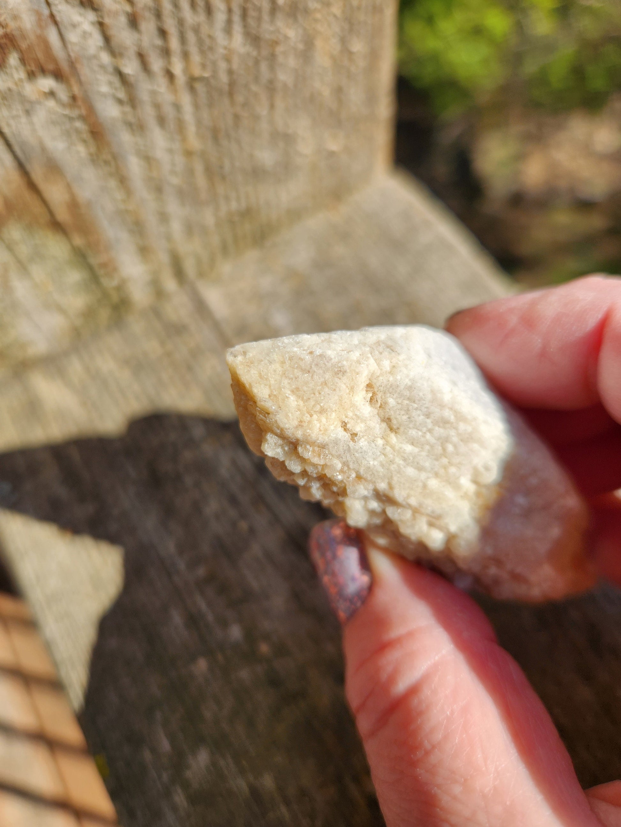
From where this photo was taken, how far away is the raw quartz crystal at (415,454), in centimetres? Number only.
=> 9.2
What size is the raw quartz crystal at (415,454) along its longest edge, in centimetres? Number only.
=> 5.4
